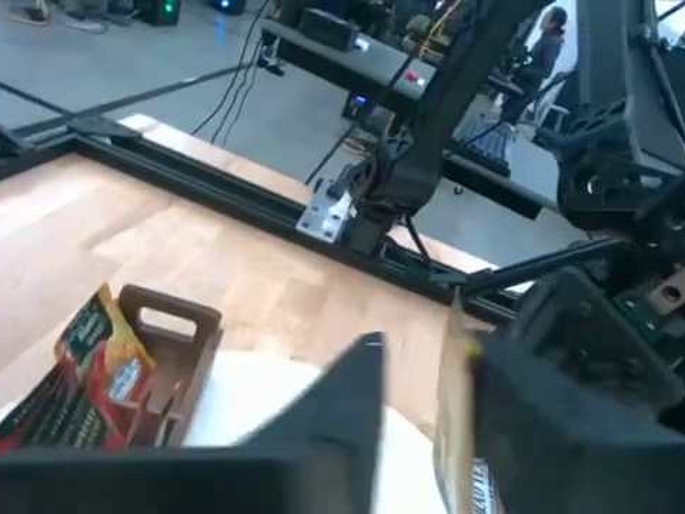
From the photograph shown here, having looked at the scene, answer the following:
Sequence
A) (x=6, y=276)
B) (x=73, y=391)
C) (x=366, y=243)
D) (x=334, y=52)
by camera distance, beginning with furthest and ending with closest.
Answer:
1. (x=334, y=52)
2. (x=366, y=243)
3. (x=6, y=276)
4. (x=73, y=391)

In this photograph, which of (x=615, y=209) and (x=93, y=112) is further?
(x=93, y=112)

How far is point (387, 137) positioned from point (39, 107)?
8.556 feet

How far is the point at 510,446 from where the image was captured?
75 millimetres

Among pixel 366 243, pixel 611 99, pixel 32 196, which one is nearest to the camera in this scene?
pixel 611 99

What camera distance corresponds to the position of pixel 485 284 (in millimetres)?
570

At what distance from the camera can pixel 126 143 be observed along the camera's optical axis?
1.999ft

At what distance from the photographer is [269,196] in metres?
0.621

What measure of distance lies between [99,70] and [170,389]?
3.488 metres

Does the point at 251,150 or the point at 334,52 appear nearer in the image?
the point at 334,52

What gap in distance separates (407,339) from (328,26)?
79.1 cm

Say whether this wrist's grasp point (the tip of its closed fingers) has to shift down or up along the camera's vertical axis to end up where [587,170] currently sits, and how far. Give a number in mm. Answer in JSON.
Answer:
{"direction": "up", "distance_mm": 71}

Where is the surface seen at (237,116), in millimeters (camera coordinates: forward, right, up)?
(3251, -717, 968)

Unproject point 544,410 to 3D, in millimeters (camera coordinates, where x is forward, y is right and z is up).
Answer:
(64, 29, -22)

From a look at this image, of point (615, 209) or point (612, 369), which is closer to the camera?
point (612, 369)

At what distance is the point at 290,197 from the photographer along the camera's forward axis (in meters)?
0.659

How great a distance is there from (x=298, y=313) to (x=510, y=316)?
0.281m

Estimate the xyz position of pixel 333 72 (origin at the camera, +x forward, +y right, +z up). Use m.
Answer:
(1.006, -0.019, 0.400)

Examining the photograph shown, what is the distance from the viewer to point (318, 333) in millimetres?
457

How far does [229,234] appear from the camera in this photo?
547 mm

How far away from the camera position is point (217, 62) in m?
4.324

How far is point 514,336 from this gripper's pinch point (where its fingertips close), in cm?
7.7

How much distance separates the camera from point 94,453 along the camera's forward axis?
0.121 feet

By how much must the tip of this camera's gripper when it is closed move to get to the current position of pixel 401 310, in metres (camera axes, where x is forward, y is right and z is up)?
(0.432, 0.052, -0.043)

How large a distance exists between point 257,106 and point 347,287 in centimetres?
331.1

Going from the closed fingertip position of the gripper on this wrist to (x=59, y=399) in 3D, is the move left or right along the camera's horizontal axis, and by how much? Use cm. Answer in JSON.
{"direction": "left", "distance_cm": 15.4}

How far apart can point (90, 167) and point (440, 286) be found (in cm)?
43.8
